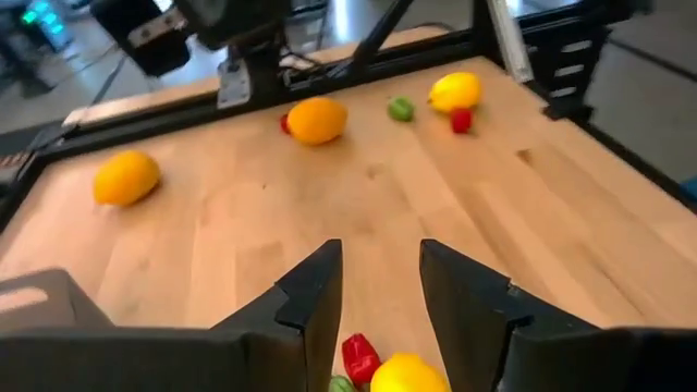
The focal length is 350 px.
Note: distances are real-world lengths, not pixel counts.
The distance of pixel [243, 273] from pixel [396, 185] is about 7.3 inches.
Measured from the camera, the farther of pixel [396, 185] and pixel [183, 16] is pixel [396, 185].
The depth at pixel [413, 371] is 8.4 inches.
The range from the camera to pixel [161, 97] is 24.2 inches.
